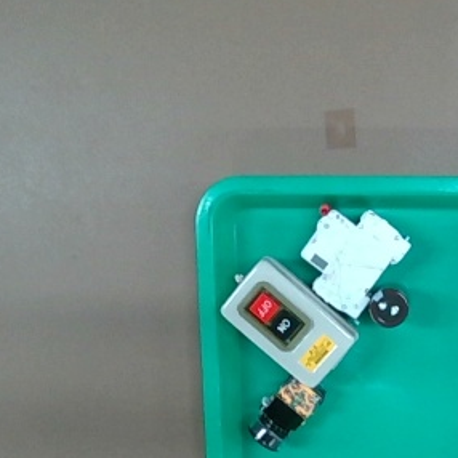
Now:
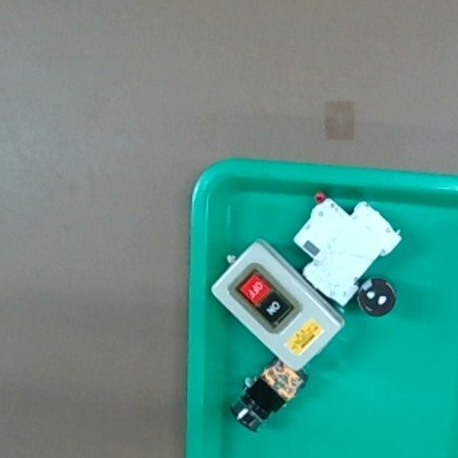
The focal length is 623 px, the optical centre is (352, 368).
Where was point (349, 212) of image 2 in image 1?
[356, 222]
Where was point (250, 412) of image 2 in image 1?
[269, 432]
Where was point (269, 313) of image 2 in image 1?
[280, 331]
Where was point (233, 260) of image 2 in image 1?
[240, 279]
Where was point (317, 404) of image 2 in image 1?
[337, 419]
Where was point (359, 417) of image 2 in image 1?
[381, 430]
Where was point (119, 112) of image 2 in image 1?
[119, 139]
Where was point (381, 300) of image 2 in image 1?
[394, 310]
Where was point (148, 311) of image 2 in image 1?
[161, 336]
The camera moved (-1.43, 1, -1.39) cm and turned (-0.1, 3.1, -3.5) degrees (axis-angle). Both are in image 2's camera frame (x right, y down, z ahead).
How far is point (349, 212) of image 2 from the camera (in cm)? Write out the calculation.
In image 1: (356, 222)
Lens distortion: small
With the camera's turn undone = (356, 222) rotated by (0.1, -3.1, 3.5) degrees = (331, 220)
Parallax in x = 331 - 349 = -18 px
Pixels from centre = 331 - 352 = -21 px
Depth = (focal length × move right - pixels from centre × move ahead) / parallax = (623 × (-1.43) - (-21) × (-1.39)) / (-18) = (-890.89 - 29.19) / (-18) = -920.08 / (-18) = 51.1 cm
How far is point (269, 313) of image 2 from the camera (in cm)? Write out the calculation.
In image 1: (280, 331)
Lens distortion: small
With the camera's turn undone = (280, 331) rotated by (0.1, -3.1, 3.5) degrees = (248, 324)
Parallax in x = 248 - 269 = -21 px
Pixels from centre = 248 - 352 = -104 px
Depth = (focal length × move right - pixels from centre × move ahead) / parallax = (623 × (-1.43) - (-104) × (-1.39)) / (-21) = (-890.89 - 144.56) / (-21) = -1035.45 / (-21) = 49.3 cm
